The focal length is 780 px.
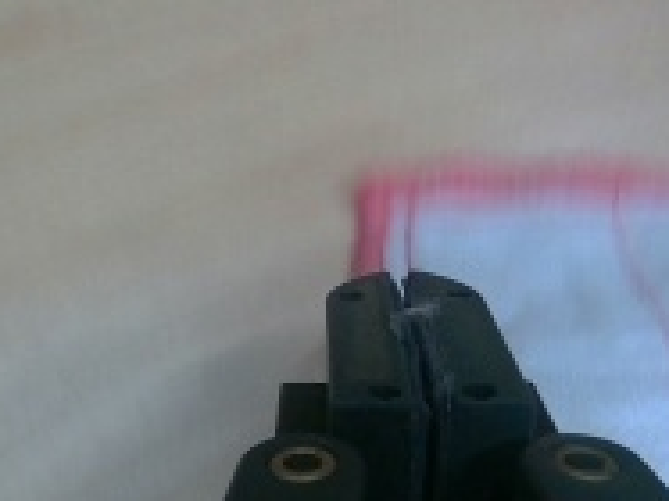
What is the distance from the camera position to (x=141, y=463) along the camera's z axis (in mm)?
125

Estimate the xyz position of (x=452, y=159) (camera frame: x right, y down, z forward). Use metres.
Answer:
(0.023, -0.017, 0.150)

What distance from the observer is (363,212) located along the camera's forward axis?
5.68 inches

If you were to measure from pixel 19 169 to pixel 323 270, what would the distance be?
0.207ft

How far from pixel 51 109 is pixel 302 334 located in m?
0.071

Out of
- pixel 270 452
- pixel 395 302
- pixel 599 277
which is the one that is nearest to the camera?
pixel 270 452

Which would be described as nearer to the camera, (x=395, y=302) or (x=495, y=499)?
(x=495, y=499)

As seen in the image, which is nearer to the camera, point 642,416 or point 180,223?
point 642,416

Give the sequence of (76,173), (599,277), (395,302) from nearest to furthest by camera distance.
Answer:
(395,302) < (599,277) < (76,173)

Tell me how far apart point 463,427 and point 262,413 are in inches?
2.30

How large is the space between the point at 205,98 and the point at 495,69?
0.193 feet

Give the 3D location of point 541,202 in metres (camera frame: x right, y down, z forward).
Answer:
(0.037, -0.008, 0.139)

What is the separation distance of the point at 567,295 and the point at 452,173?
0.034m

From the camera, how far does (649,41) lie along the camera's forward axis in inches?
6.43

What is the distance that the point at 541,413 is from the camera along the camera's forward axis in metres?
0.082

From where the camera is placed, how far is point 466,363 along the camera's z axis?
0.083 m

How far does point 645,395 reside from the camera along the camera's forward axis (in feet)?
0.374

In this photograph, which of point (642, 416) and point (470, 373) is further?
point (642, 416)

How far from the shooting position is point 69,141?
6.06 inches

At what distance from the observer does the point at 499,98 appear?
0.157m

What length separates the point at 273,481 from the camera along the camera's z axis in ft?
0.225

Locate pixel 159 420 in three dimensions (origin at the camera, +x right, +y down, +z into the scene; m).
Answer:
(-0.029, 0.029, 0.128)

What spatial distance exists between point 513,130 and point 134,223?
7.5 cm
